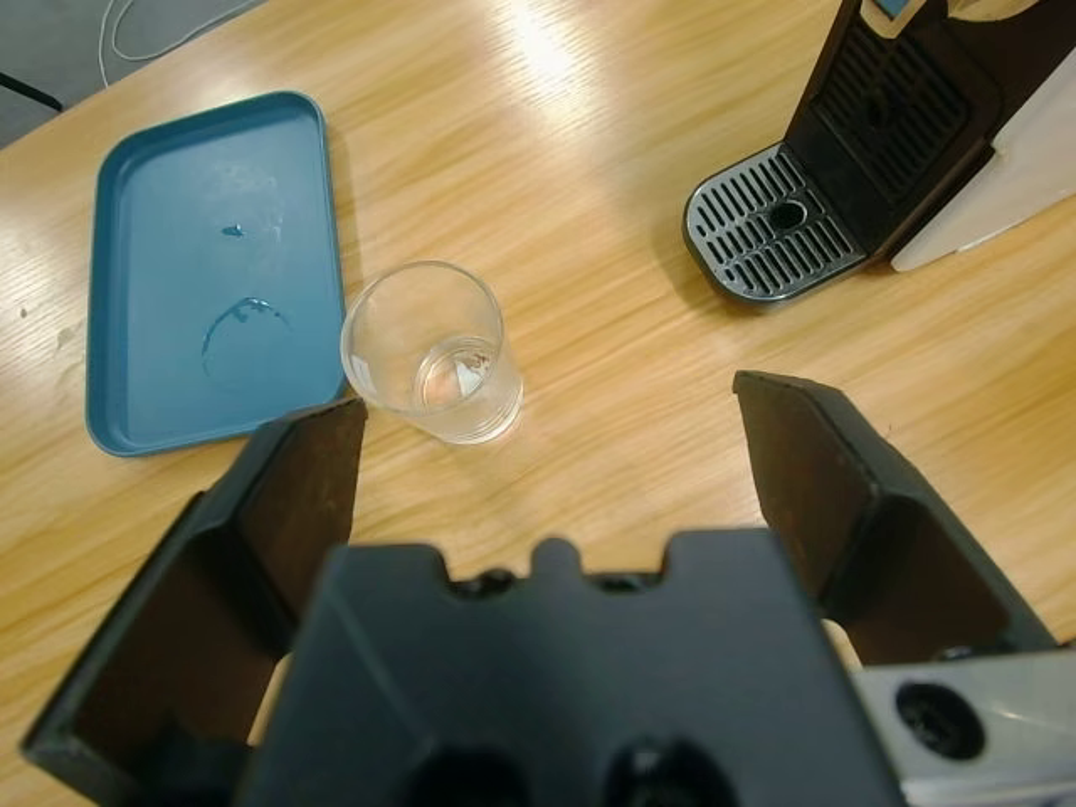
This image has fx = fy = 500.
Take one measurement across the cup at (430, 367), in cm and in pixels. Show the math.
Real span ≈ 9.0 cm
Opposite edges: (400, 268), (454, 443)
Span in the image = √((454 − 400)² + (443 − 268)²) = 183 px
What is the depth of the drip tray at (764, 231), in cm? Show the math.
Real span ≈ 8.2 cm
Opposite edges: (721, 173), (806, 290)
Span in the image = √((806 − 721)² + (290 − 173)²) = 145 px
Distance from the camera = focal length × real span / span in the image = 500 × 8.2 / 145 = 28.3 cm
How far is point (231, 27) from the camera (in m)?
0.37
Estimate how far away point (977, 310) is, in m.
0.28
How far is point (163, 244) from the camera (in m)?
0.34
